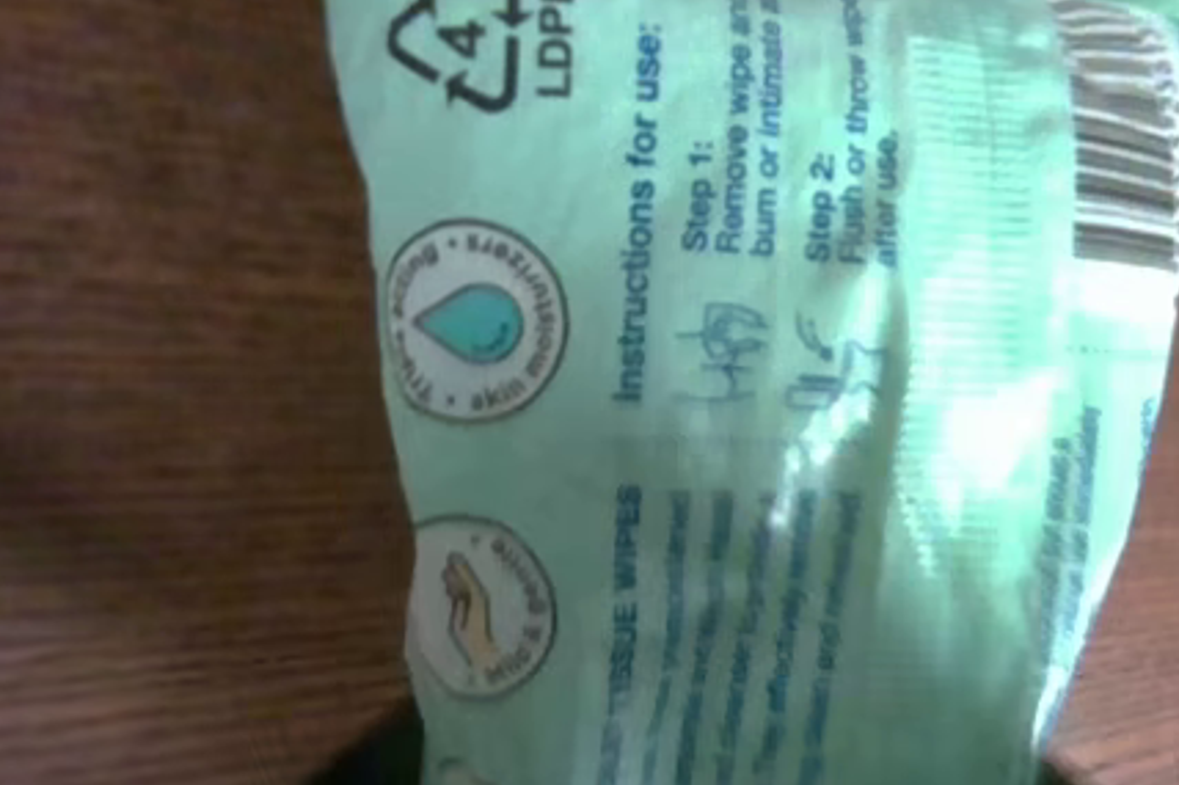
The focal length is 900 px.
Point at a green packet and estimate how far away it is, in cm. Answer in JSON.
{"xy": [783, 169], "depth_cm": 6.4}
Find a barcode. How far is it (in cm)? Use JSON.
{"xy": [1133, 122], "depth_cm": 7.2}
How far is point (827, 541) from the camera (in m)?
0.066
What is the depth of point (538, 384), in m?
0.063
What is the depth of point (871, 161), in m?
0.065
